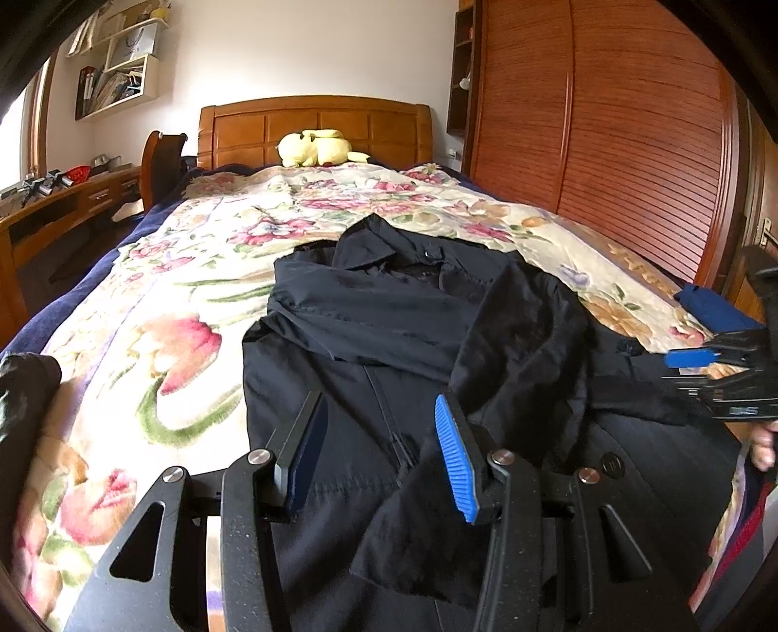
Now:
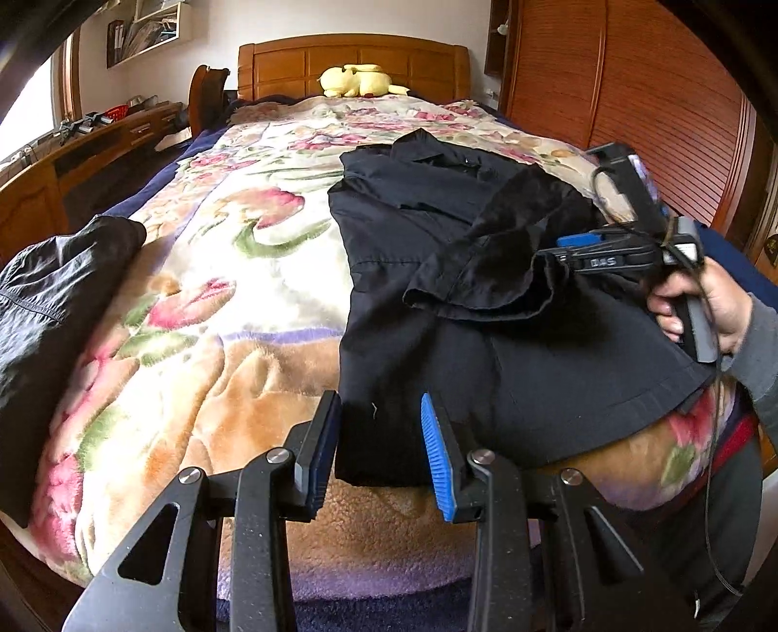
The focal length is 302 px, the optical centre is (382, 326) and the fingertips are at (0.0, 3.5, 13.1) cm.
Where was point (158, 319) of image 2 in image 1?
[67, 523]
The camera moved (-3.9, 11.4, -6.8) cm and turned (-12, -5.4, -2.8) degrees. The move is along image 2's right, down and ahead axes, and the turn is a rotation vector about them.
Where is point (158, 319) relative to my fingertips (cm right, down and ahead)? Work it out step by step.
Match in image 1: (67, 523)
Lens distortion: too large to triangulate
Estimated depth ≈ 19.9 cm
Right of the camera ≈ -18.5 cm
Down from the camera ≈ -0.6 cm
From the fingertips = (right, down, depth) - fingertips = (-18.5, -0.6, 19.9) - (0.0, 3.5, 13.1) = (-18.5, -4.1, 6.8) cm
Is that point where the fingertips would close? no
